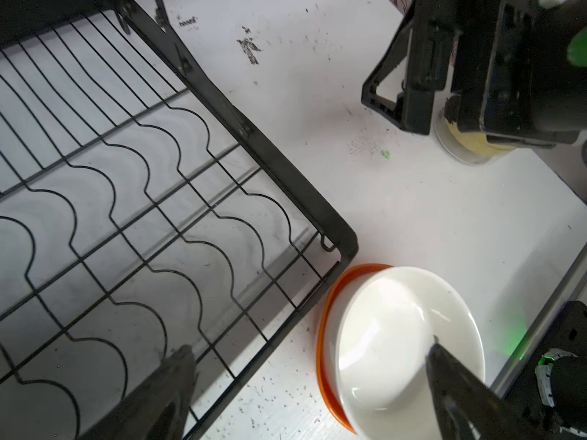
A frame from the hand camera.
The segment joining the surface at x=478, y=318 and the surface at x=559, y=211 has a length of 21.6 cm.
The range from the camera to the surface at x=448, y=164 is 33.1 cm.
In this photo, of the surface at x=491, y=82 and the surface at x=428, y=188, the one closer to the camera is the surface at x=491, y=82.
Relative to the camera, the surface at x=26, y=21 sits at a depth of 26.9 cm.
